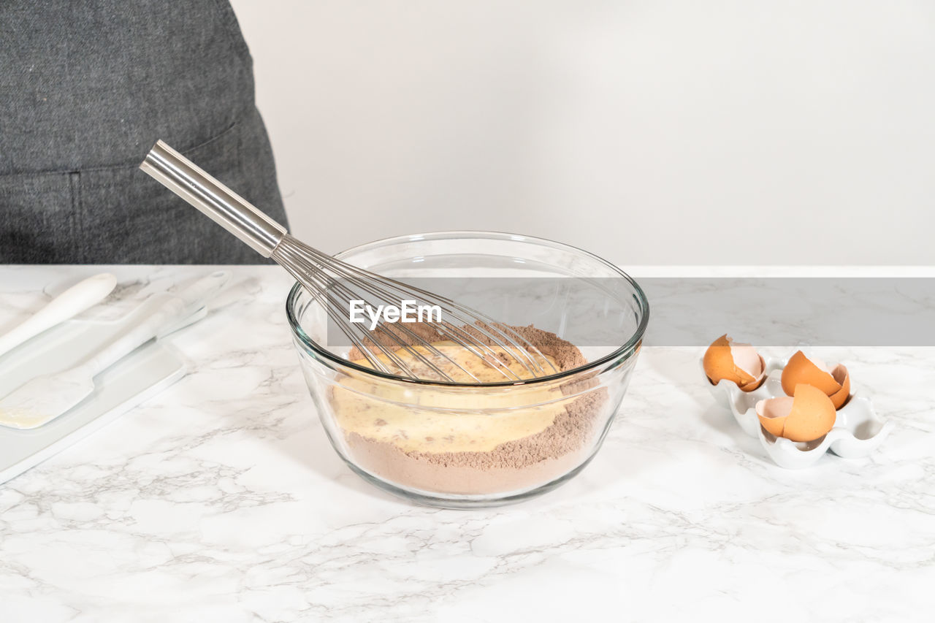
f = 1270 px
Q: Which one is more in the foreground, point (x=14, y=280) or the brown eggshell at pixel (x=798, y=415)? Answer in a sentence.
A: Out of point (x=14, y=280) and the brown eggshell at pixel (x=798, y=415), closest to the camera is the brown eggshell at pixel (x=798, y=415).
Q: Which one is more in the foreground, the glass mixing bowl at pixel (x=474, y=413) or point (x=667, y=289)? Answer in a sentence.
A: Out of the glass mixing bowl at pixel (x=474, y=413) and point (x=667, y=289), closest to the camera is the glass mixing bowl at pixel (x=474, y=413).
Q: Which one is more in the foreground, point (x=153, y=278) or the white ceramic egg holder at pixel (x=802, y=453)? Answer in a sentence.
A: Out of point (x=153, y=278) and the white ceramic egg holder at pixel (x=802, y=453), closest to the camera is the white ceramic egg holder at pixel (x=802, y=453).
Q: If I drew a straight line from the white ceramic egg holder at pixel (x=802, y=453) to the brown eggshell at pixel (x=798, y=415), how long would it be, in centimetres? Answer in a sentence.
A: The straight-line distance between the white ceramic egg holder at pixel (x=802, y=453) and the brown eggshell at pixel (x=798, y=415) is 2.8 cm.
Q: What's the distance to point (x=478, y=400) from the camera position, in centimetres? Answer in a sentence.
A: Seen from the camera, point (x=478, y=400) lies at a depth of 80.1 cm.
